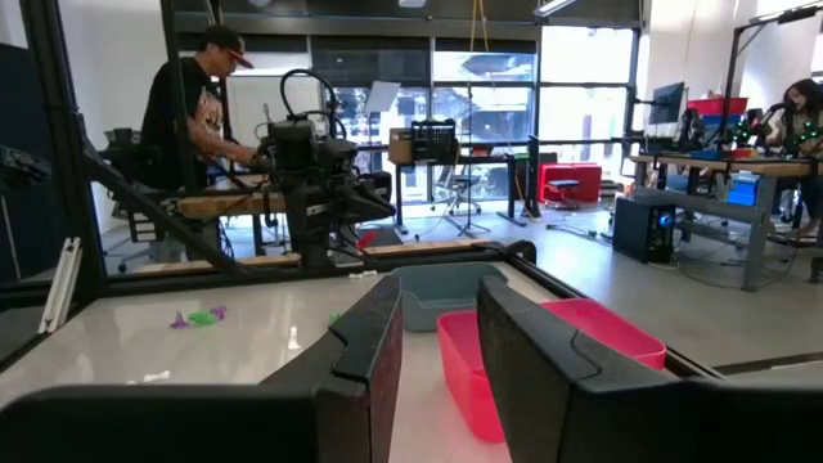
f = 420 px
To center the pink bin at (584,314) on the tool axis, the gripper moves 184 mm right and 197 mm down.
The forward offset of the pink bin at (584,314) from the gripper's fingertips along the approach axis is 308 mm.
